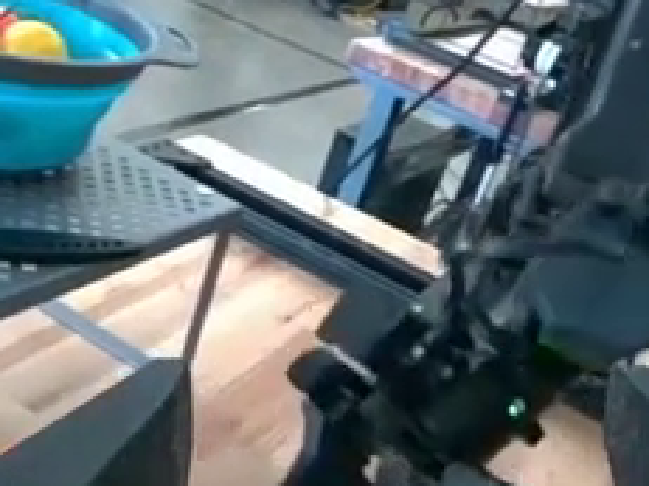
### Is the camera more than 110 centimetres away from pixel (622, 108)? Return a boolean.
False

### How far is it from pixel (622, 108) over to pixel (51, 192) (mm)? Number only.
304

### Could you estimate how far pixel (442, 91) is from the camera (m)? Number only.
1.854

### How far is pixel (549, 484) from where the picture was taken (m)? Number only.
0.642

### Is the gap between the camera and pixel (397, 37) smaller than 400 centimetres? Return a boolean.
True

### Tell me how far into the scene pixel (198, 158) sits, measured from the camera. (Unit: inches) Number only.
37.0

